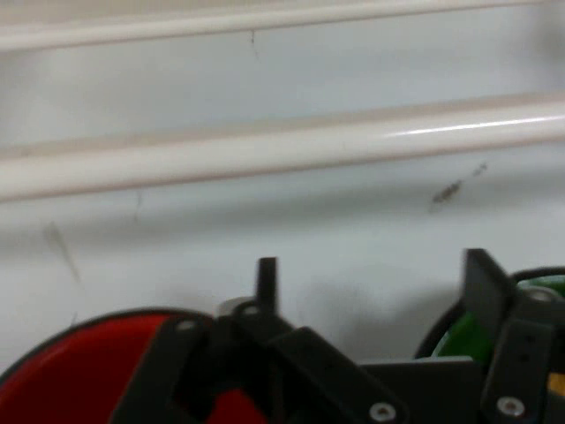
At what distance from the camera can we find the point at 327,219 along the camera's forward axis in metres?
0.274

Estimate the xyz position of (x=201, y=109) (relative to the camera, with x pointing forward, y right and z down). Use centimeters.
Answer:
(31.0, -4.7, -5.9)

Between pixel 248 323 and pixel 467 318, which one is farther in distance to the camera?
pixel 467 318

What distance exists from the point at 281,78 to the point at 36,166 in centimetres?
19.1

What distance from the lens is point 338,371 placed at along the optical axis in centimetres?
10.3

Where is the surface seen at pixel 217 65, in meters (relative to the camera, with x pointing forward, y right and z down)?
(0.323, -0.039, -0.088)

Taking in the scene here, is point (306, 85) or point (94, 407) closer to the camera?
point (94, 407)

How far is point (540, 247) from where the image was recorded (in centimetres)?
26.5

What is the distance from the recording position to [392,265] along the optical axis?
263 mm

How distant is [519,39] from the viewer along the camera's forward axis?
325mm

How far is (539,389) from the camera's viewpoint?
0.096 metres

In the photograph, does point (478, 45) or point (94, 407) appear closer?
point (94, 407)

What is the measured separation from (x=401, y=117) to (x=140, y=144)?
7.7 centimetres

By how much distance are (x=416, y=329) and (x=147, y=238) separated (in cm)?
13.9

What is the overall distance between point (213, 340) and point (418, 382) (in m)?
0.050

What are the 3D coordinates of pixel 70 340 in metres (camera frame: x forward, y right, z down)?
(0.185, -0.073, 0.044)

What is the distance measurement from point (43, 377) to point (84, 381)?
1.9 cm

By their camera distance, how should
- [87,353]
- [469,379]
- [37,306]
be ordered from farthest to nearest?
[37,306] → [87,353] → [469,379]

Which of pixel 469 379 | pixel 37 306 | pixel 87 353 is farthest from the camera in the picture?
pixel 37 306

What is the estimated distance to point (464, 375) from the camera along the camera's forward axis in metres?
0.109

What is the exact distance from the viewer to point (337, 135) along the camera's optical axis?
0.522ft

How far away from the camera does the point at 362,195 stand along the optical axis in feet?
0.914
